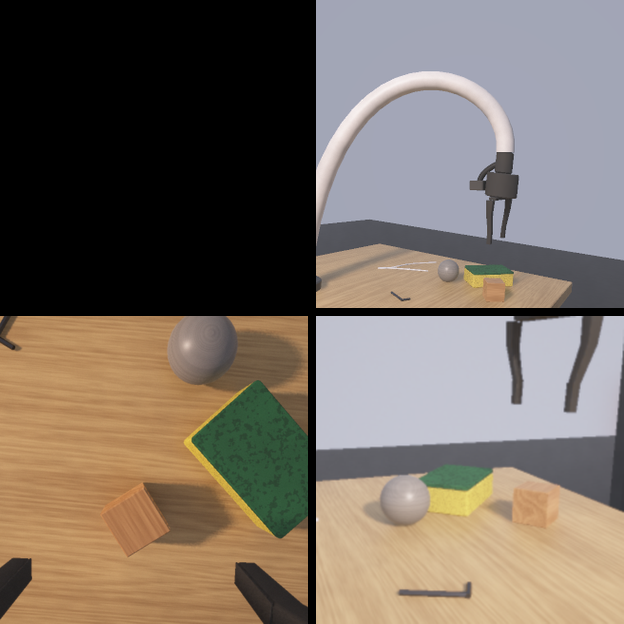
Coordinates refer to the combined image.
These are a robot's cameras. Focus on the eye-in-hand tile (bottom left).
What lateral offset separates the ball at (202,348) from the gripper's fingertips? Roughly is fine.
Something like 2 inches right.
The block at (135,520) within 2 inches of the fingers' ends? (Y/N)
N
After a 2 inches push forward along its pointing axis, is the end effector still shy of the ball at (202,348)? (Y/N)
Y
